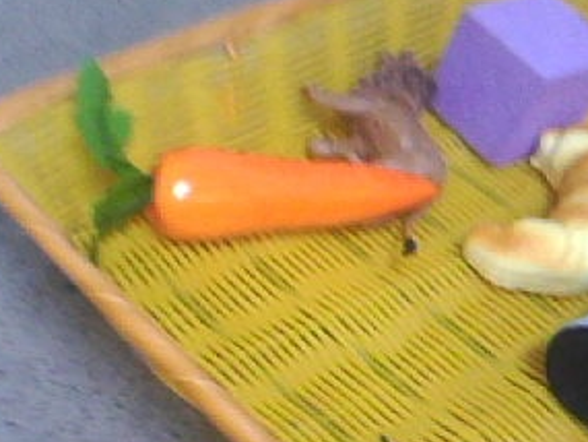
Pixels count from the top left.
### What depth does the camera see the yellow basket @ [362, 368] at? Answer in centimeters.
42.8 centimeters

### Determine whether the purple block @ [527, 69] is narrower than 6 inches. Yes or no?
yes

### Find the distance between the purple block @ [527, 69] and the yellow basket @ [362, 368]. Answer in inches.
7.2 inches

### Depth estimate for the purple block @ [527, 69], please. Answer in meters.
0.495 meters

